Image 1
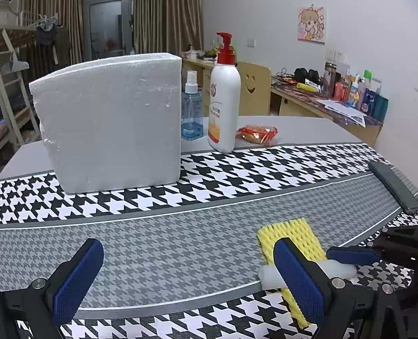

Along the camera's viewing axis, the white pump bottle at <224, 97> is 11.7 inches out.
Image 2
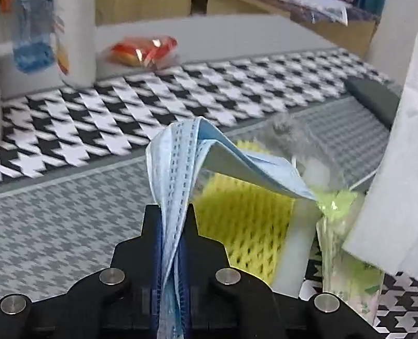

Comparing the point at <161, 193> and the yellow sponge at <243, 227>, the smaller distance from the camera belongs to the point at <161, 193>.
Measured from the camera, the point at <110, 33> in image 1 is 107.2 inches away.
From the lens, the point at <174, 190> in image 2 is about 4.1 inches away.
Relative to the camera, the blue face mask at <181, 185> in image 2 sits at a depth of 4.1 inches.
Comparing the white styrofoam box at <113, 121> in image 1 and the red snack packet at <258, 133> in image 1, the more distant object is the red snack packet.
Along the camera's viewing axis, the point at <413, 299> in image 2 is 7.3 inches out.
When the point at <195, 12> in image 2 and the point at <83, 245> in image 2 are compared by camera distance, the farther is the point at <195, 12> in image 2.
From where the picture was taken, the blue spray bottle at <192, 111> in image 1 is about 14.2 inches away.
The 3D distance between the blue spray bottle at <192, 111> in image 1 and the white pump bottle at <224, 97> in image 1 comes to 3.2 inches.
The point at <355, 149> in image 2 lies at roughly 11.9 inches from the camera.
